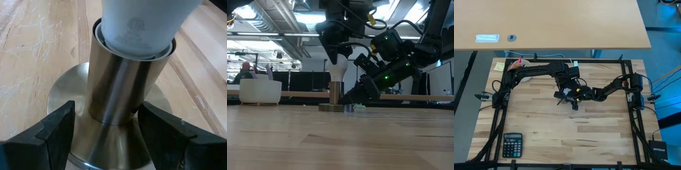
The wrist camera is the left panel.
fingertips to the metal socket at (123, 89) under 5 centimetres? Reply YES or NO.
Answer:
YES
